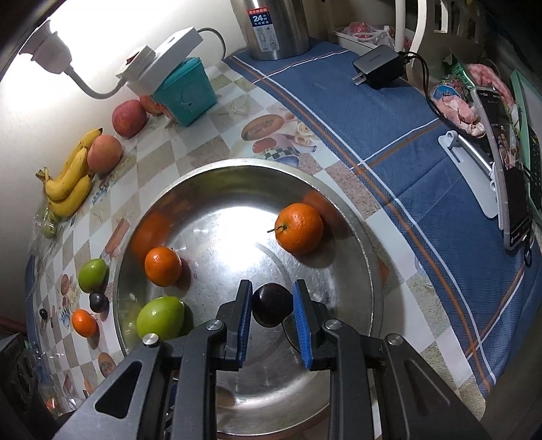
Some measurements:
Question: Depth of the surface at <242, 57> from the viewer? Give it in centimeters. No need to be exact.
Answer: 32 cm

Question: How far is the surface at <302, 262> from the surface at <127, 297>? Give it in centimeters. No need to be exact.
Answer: 18 cm

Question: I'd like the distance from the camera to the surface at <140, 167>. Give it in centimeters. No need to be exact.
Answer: 26 cm

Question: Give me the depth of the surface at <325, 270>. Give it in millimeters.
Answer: 155 mm

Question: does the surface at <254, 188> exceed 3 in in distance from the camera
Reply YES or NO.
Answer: YES

